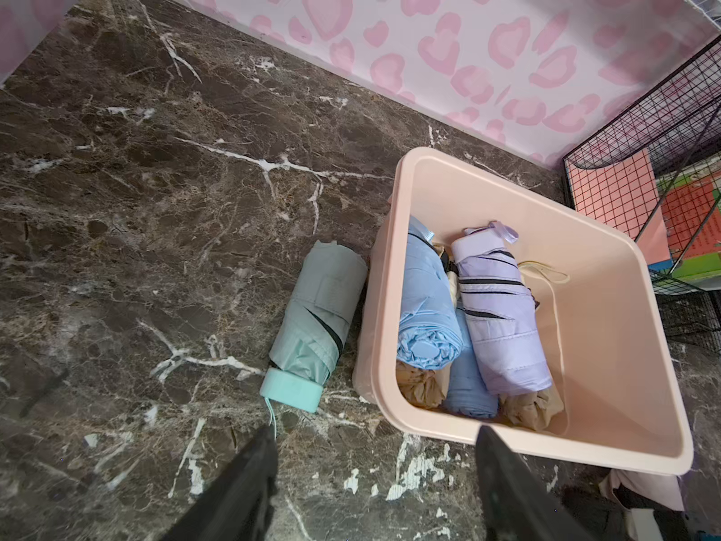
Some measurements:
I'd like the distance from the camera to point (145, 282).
It's about 0.298 m away.
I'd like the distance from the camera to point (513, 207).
It's about 0.297 m away.
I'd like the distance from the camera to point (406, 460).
It's about 0.312 m away.
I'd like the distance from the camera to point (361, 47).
It's about 0.459 m away.
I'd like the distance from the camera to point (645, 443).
It's about 0.259 m away.
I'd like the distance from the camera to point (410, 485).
It's about 0.305 m away.
